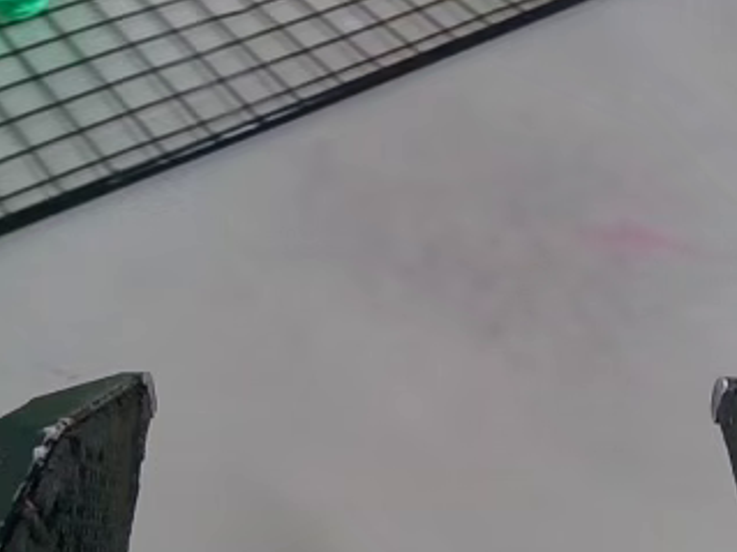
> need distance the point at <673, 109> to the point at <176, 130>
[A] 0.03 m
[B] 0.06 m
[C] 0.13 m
C
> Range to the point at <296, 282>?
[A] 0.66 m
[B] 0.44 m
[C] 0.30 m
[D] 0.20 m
D
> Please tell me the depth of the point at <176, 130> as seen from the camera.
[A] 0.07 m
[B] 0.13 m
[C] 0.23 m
C
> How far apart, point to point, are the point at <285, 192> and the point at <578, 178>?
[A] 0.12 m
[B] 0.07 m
B
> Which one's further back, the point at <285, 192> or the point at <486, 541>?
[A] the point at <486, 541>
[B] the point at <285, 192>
B
